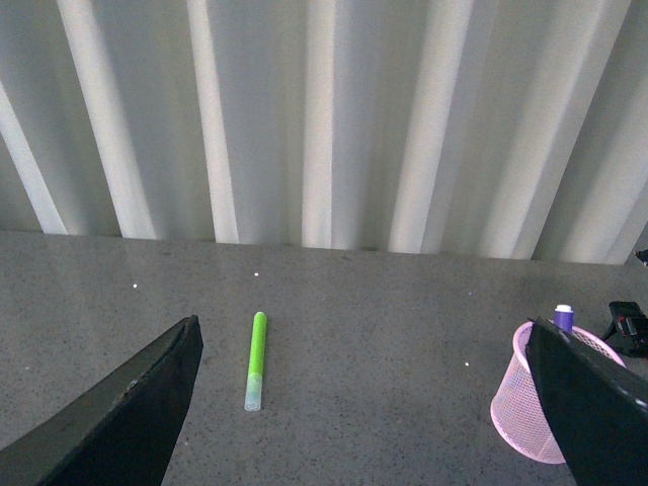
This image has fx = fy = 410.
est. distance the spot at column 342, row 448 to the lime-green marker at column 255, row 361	13.0 cm
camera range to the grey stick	not in the image
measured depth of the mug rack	can't see any mug rack
